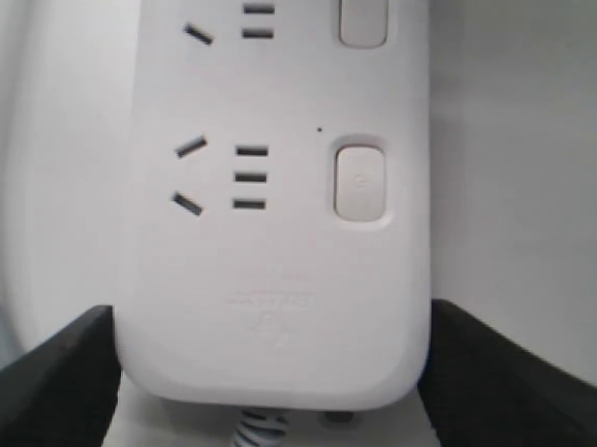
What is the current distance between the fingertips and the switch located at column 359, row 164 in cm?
about 5.0 cm
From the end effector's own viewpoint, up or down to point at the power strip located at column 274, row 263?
up
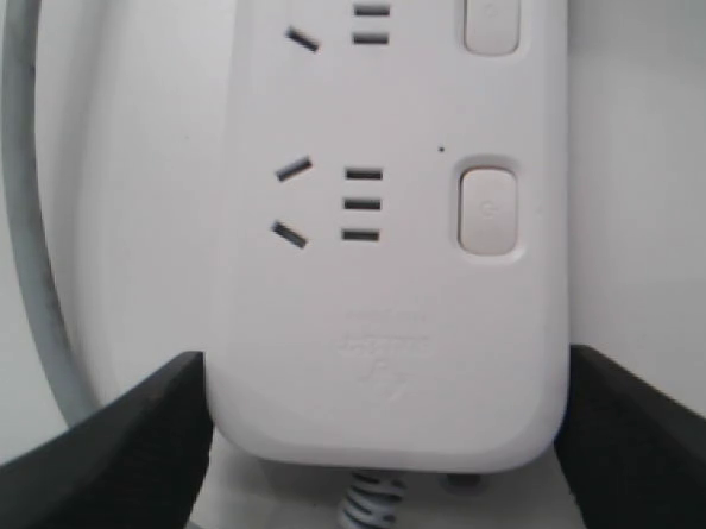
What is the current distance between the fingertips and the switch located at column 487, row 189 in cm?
about 5.0 cm
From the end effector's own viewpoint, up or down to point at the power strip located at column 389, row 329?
up
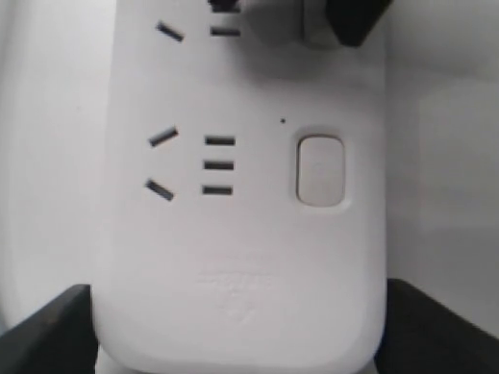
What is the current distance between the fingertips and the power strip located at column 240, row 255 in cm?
about 2.3 cm
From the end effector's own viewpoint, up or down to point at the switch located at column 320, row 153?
up
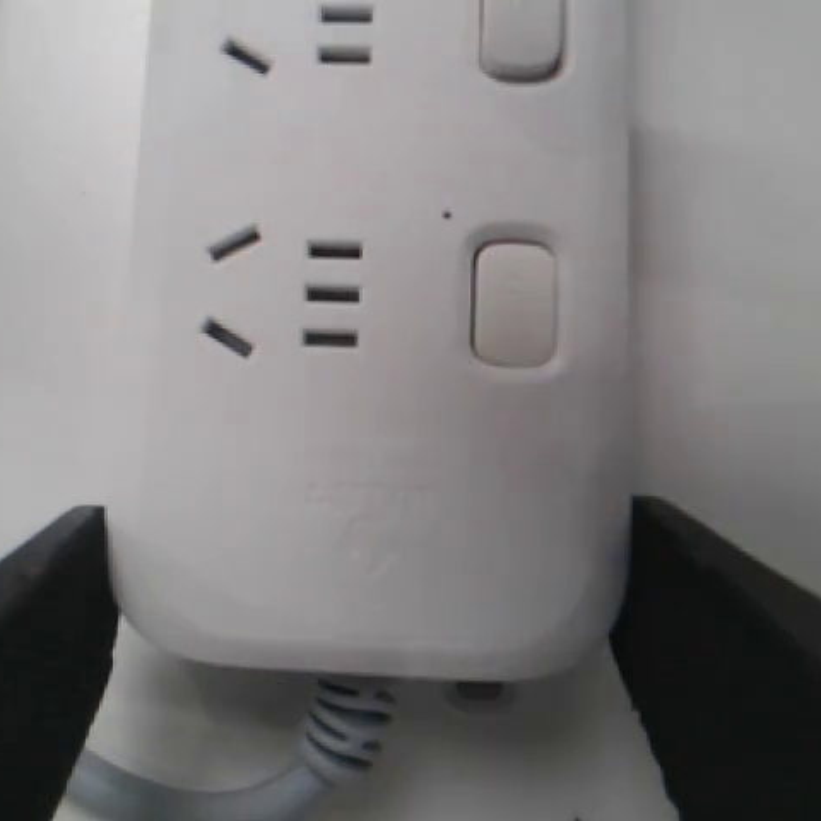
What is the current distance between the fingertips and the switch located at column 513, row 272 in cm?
about 5.0 cm
